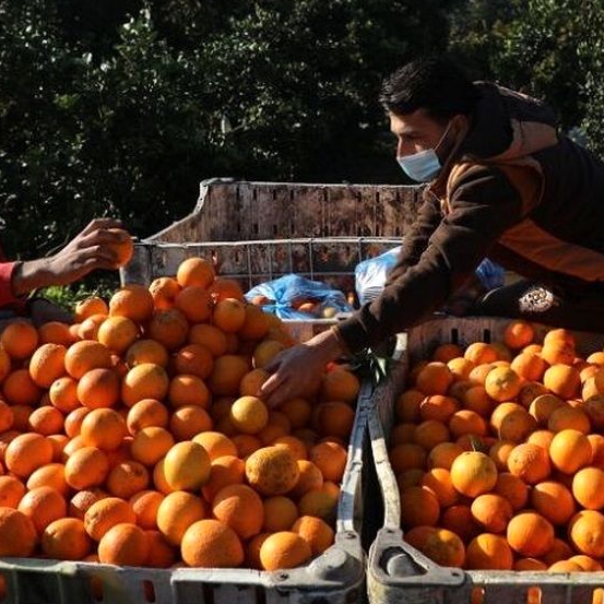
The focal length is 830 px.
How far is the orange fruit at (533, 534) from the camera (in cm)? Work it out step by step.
Opposite edges: (505, 534), (555, 534)
Real span ≈ 13.1 cm
Apparent span = 555 - 505 = 50 px
Depth = focal length × real span / apparent span = 830 × 13.1 / 50 = 217.5 cm
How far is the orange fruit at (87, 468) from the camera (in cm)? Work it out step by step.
Opposite edges: (64, 467), (110, 467)
Real span ≈ 12.1 cm
Apparent span = 110 - 64 = 46 px
Depth = focal length × real span / apparent span = 830 × 12.1 / 46 = 218.3 cm
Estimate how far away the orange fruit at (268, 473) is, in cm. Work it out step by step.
Opposite edges: (244, 471), (299, 471)
Real span ≈ 14.4 cm
Apparent span = 299 - 244 = 55 px
Depth = focal length × real span / apparent span = 830 × 14.4 / 55 = 217.3 cm
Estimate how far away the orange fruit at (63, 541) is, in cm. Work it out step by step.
Opposite edges: (40, 542), (92, 542)
Real span ≈ 12.5 cm
Apparent span = 92 - 40 = 52 px
Depth = focal length × real span / apparent span = 830 × 12.5 / 52 = 199.5 cm
